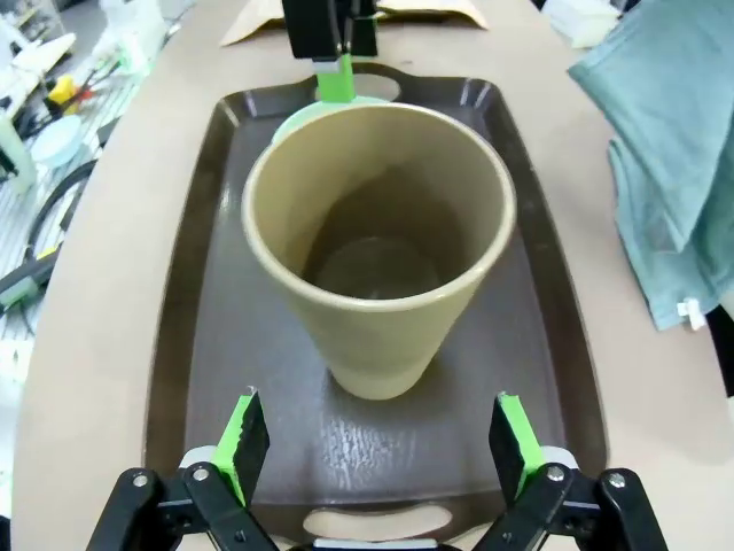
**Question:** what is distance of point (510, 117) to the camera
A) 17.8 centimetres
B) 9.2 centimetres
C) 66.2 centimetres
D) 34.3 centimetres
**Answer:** D

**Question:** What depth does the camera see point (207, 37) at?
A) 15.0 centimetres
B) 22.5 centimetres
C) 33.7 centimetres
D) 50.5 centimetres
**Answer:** D

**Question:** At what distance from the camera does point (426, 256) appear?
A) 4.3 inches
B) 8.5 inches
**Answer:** B

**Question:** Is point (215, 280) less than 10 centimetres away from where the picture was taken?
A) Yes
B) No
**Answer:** B

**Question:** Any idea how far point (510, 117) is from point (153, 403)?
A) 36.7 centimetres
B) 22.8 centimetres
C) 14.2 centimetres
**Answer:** A

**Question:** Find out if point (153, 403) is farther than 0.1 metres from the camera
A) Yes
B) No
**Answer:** A

